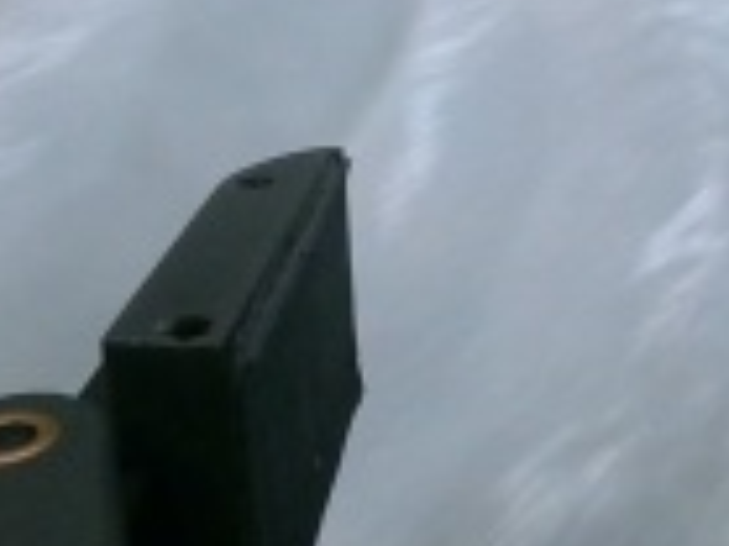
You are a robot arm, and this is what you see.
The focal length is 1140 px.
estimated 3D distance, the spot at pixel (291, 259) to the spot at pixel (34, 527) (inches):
1.2
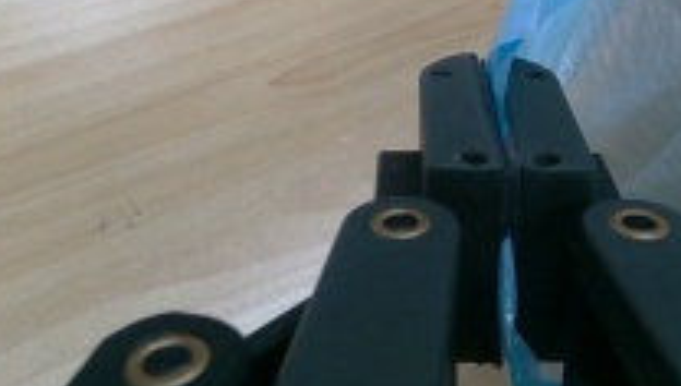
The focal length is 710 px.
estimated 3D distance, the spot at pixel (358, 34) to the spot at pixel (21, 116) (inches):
5.3
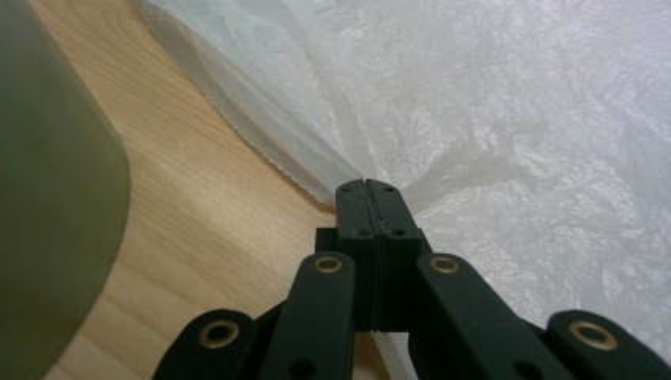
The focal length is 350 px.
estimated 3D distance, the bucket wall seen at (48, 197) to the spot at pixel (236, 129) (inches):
2.4
